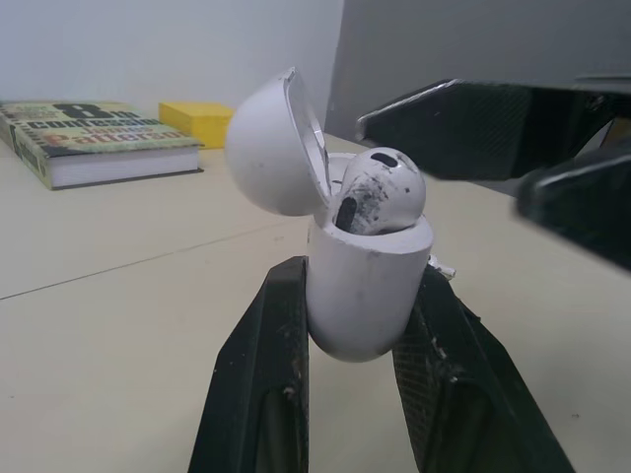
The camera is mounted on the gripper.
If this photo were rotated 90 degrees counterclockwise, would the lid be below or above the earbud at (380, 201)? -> below
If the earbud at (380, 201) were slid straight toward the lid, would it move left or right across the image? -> left
